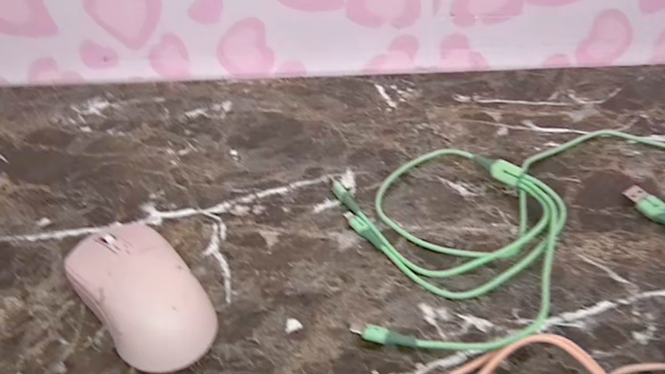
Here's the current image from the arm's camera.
- est. length of the pink mouse (mm): 102
- the pink mouse depth (from camera) (mm): 335
- the pink mouse real width (mm): 55
